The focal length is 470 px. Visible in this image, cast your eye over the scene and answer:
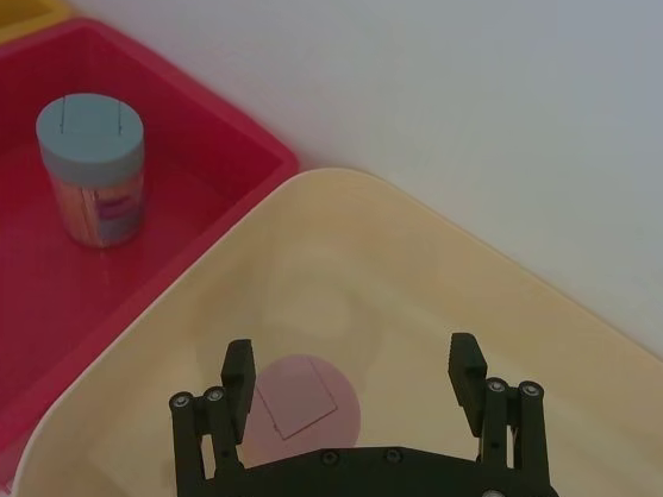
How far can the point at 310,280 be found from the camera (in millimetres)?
312

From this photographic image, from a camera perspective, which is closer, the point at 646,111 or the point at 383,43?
the point at 646,111

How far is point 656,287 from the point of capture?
0.24 metres

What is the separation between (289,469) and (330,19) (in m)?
0.21

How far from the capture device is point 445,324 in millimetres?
318

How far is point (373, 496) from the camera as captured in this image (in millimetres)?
99

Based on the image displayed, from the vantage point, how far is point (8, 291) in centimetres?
25.4

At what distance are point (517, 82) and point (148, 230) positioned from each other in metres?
0.23

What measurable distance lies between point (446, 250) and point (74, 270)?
0.22m

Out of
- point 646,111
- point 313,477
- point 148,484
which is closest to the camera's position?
point 313,477

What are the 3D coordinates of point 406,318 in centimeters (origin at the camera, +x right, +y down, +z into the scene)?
(5.1, 4.7, 31.8)

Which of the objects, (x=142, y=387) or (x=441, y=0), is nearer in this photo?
(x=441, y=0)

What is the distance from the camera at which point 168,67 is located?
29.0 cm

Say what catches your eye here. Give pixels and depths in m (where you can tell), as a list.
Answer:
- pink-lidded jar (307, 407)
- cream tub (425, 272): 0.302 m
- red bin (217, 190): 0.324 m

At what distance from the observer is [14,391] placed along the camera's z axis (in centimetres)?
23.1

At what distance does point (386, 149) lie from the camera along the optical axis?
271mm

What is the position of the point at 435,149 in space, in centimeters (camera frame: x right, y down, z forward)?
(5.7, -5.5, 25.6)

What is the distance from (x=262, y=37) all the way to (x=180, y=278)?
0.479ft
